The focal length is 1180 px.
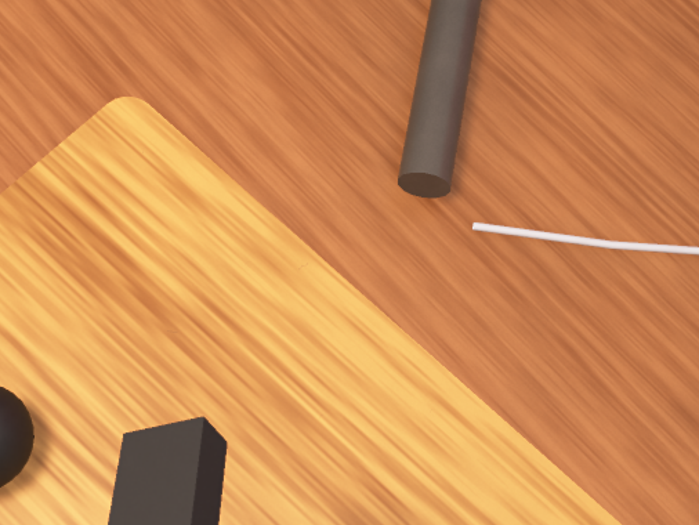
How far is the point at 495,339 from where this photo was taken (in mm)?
537

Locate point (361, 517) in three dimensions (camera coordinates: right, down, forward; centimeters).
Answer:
(0.5, 10.5, 49.6)

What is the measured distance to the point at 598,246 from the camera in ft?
1.83

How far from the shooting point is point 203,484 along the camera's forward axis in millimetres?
274

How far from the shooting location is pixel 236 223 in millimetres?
535

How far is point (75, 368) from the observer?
0.50 meters

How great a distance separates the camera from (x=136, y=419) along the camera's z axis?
496mm

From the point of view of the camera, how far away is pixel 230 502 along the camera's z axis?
490mm

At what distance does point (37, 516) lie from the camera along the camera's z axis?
0.47m

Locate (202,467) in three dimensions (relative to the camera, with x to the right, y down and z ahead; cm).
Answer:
(-3.4, 4.7, 27.5)

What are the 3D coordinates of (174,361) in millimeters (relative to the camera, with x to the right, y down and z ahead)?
(-75, 42, 507)

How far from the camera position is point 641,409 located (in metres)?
0.54
